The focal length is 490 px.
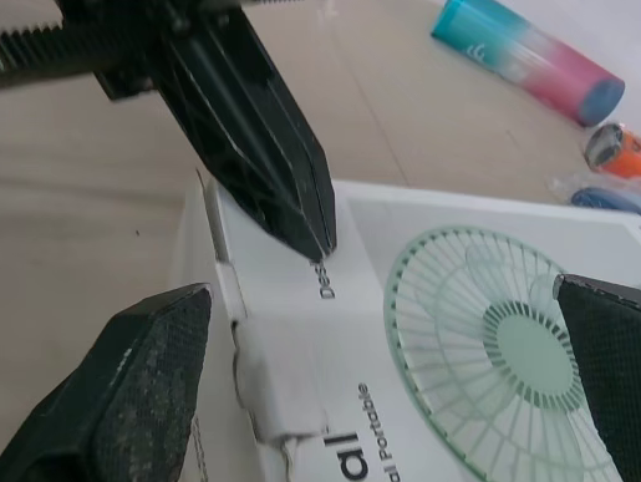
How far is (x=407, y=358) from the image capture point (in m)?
0.130

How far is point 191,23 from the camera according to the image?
0.398 ft

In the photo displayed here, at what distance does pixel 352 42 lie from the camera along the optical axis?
0.451 m

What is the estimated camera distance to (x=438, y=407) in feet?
0.404

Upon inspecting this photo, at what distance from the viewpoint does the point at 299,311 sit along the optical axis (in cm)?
12.5

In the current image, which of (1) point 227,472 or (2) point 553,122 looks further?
(2) point 553,122

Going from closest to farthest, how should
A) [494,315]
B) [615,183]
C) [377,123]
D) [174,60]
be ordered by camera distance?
[174,60] → [494,315] → [377,123] → [615,183]

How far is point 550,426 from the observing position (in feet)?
0.433

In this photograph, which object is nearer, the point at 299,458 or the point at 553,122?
the point at 299,458

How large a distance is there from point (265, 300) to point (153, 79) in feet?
0.218

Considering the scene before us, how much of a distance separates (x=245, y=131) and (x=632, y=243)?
0.655ft

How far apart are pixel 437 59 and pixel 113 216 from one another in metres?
0.401

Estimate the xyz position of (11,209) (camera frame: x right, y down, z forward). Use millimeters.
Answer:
(-131, -13, 212)

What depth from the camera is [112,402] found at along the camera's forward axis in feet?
0.200

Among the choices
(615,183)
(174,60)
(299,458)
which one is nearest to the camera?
(299,458)

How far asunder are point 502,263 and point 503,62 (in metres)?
0.437

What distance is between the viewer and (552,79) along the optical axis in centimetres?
53.4

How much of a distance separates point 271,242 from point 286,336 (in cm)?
3.0

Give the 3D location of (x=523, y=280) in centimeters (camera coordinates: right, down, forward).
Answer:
(7.3, 1.5, 17.1)

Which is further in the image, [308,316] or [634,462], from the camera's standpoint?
[308,316]

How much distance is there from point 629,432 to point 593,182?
1.443 feet

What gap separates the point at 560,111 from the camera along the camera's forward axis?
0.555m

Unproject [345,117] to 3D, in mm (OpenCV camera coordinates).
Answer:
(19, -90, 360)
